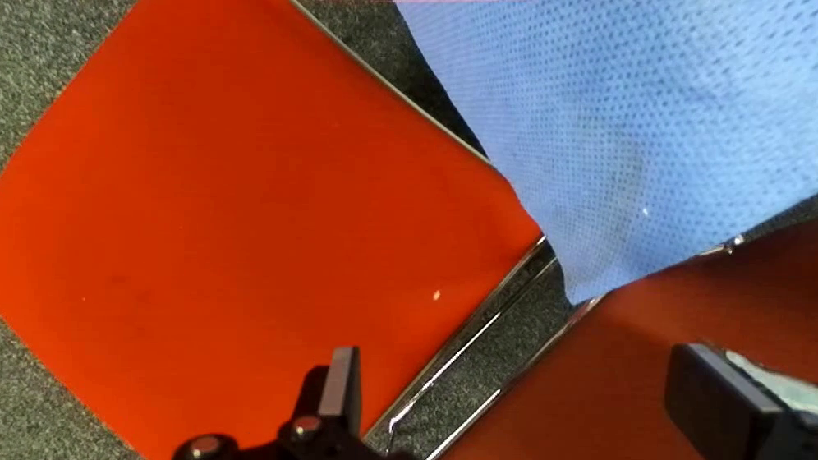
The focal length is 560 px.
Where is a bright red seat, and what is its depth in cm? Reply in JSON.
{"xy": [251, 229], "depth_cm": 51.9}
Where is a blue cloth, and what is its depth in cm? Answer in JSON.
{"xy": [670, 123], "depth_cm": 19.2}
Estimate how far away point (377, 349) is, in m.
0.502
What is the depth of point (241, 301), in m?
0.521
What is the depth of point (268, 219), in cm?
51.8
